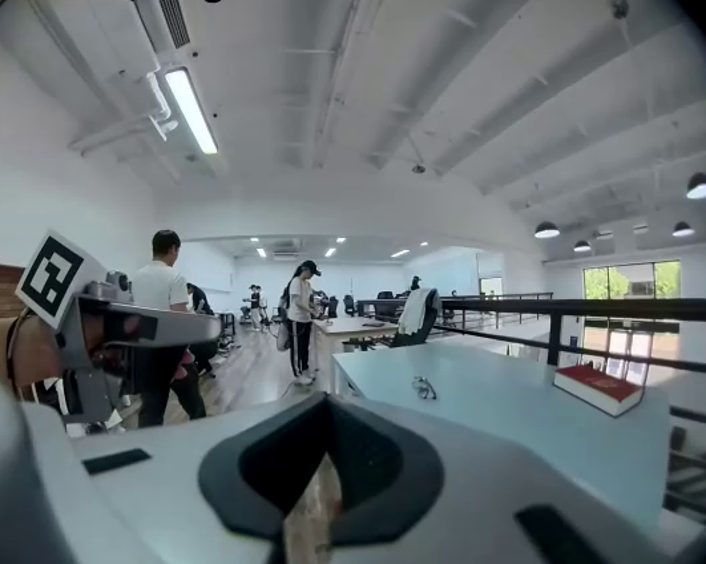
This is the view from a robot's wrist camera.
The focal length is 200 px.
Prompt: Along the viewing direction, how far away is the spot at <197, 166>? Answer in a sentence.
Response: The camera is separated from the spot at <197, 166> by 263 cm.

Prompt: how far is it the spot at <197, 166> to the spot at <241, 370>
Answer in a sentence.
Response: The Euclidean distance from the spot at <197, 166> to the spot at <241, 370> measures 358 cm.

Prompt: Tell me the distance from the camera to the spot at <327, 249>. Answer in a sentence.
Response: From the lens, the spot at <327, 249> is about 532 cm away.

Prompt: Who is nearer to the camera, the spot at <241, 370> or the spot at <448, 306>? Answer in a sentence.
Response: Out of the spot at <241, 370> and the spot at <448, 306>, closest to the camera is the spot at <448, 306>.

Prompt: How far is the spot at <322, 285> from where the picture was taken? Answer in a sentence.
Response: The distance between the lens and the spot at <322, 285> is 546 cm.

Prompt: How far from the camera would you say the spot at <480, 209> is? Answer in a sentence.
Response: The range from the camera to the spot at <480, 209> is 474 cm.

